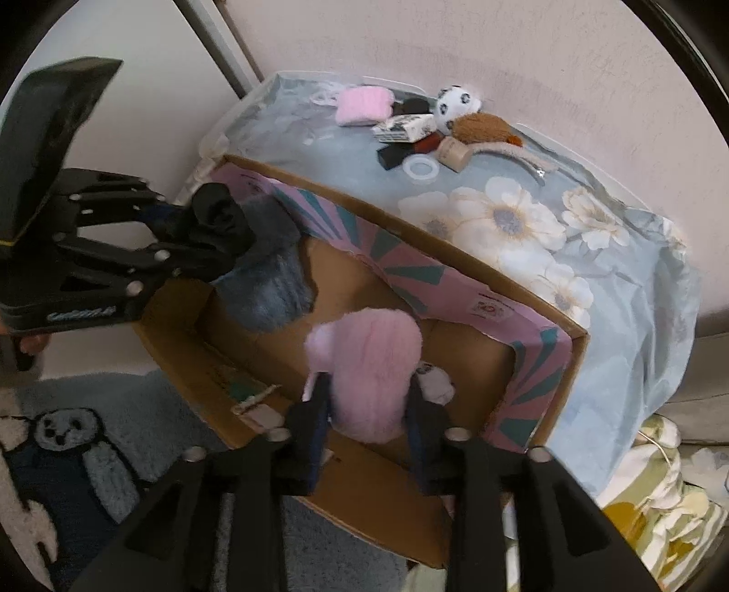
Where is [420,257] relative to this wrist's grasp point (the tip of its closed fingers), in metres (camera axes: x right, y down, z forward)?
(0.032, -0.066, 0.040)

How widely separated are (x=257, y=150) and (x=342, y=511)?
39.2 centimetres

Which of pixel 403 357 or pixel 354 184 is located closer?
pixel 403 357

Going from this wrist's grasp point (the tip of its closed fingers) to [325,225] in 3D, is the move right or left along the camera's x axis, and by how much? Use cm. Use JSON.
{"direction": "left", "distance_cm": 3.6}

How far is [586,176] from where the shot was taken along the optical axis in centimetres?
22.6

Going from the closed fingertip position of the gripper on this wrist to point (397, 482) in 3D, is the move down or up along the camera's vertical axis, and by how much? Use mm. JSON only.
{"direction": "down", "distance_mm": 97}

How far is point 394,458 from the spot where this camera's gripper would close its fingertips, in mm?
128

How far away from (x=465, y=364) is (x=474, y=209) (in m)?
0.150

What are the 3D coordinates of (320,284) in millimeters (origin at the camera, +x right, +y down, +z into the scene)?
(-43, -19, 257)

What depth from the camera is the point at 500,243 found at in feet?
0.788

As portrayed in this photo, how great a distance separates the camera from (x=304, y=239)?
269 mm

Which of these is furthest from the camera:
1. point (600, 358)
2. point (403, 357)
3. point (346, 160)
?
point (346, 160)

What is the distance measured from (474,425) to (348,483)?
4.64 inches

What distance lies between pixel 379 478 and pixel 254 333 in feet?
0.571

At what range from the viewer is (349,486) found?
5.85 inches

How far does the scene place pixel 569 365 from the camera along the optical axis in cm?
13.1

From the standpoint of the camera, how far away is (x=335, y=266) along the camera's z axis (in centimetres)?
25.6

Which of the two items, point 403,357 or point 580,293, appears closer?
point 403,357

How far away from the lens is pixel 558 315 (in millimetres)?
131

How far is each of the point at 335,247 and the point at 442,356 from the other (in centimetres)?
13.8

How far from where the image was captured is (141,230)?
26.2cm

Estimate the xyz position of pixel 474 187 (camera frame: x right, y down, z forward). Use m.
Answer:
(0.112, -0.122, 0.256)

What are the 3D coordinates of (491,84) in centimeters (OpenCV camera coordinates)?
(14.1, -24.9, 21.8)

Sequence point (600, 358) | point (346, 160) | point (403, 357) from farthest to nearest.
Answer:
point (346, 160) → point (600, 358) → point (403, 357)

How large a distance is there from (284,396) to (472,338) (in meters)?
0.171

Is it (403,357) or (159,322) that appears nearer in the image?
(403,357)

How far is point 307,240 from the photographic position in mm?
267
